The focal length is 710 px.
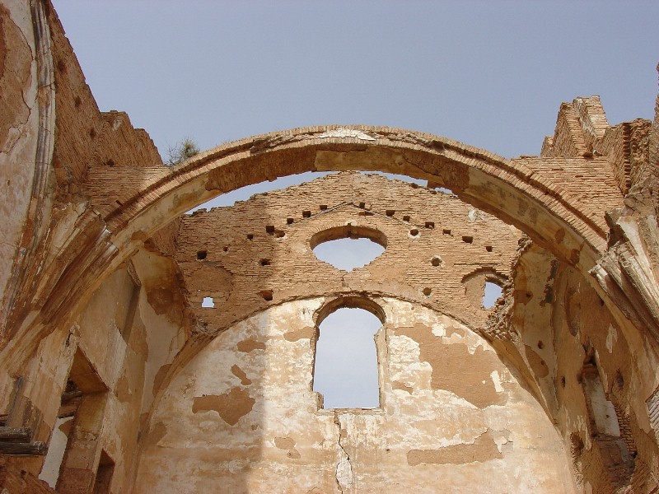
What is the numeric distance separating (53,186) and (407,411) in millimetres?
5410

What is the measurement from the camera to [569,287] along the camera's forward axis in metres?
9.12

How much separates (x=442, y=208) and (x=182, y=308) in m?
4.91

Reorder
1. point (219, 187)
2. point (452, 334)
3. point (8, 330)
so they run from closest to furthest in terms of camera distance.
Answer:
point (8, 330)
point (219, 187)
point (452, 334)

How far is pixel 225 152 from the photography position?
26.9 ft

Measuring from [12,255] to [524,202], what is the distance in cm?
525

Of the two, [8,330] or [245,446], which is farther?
[245,446]

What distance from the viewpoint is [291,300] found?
1101cm

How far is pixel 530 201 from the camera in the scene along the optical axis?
7.76m

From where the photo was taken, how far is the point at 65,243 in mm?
6922

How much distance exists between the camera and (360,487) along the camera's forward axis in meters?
8.97

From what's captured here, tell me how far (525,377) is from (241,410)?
3986 millimetres

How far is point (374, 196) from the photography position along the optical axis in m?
12.7

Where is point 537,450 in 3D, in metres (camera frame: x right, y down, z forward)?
(2.71, 2.66, 9.27)

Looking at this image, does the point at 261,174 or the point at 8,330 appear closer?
the point at 8,330

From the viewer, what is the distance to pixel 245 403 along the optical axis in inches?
388

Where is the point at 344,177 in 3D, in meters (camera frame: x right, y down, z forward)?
(0.28, -1.27, 13.00)

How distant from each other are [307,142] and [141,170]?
75.9 inches

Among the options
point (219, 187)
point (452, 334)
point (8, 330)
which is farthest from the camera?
point (452, 334)

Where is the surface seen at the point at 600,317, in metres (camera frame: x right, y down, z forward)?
(3.09, 0.80, 8.11)

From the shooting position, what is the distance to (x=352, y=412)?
9.77 m

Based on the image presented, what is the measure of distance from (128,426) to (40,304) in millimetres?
3149

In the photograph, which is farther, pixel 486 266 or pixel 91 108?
pixel 486 266
